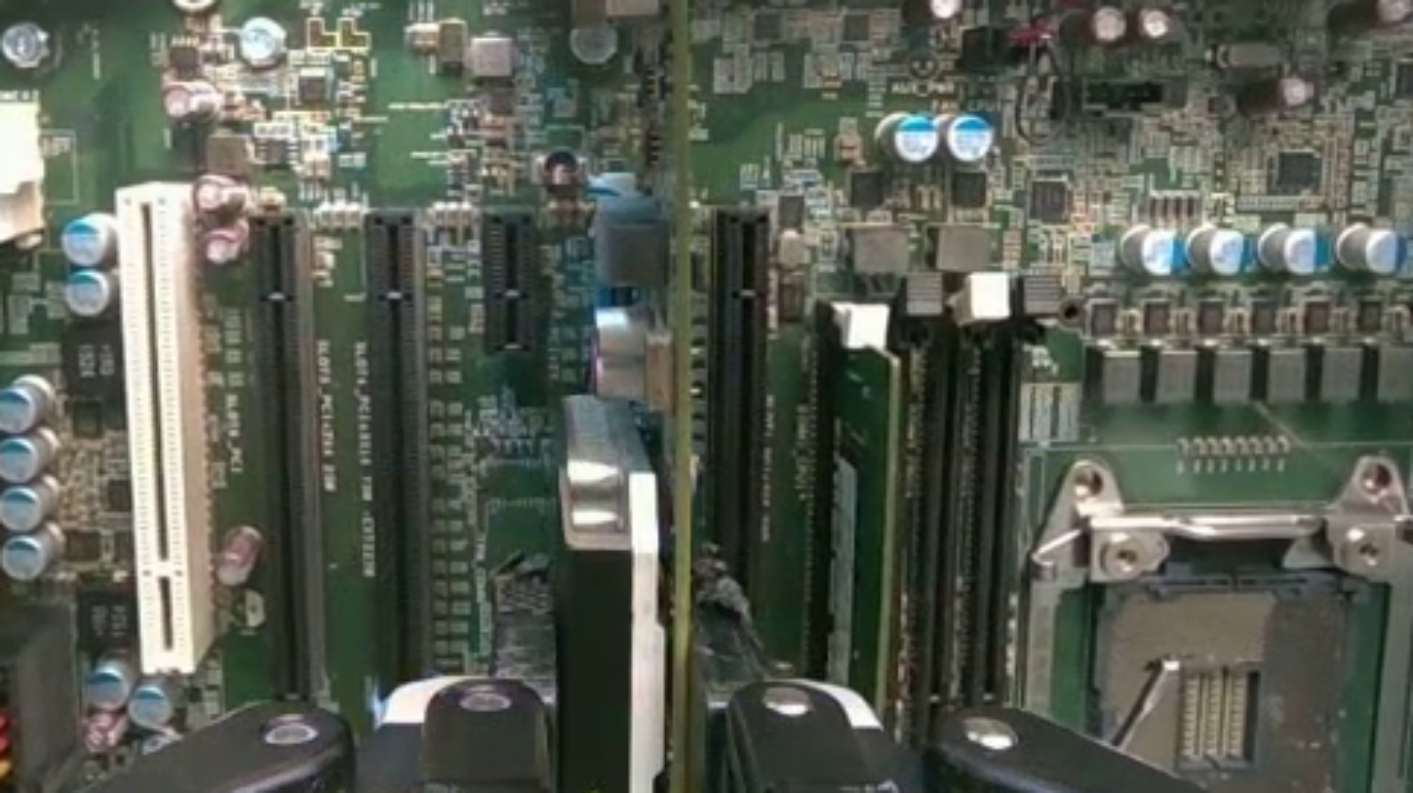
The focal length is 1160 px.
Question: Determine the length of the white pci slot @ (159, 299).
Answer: About 86 mm.

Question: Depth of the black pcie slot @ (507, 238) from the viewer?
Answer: About 204 mm.

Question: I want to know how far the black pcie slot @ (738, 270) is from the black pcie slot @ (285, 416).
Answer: About 86 mm.

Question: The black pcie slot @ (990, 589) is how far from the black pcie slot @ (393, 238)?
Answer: About 129 mm.

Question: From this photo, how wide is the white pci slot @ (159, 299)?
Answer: About 12 mm.

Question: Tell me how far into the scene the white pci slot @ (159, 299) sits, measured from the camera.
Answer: About 195 mm.

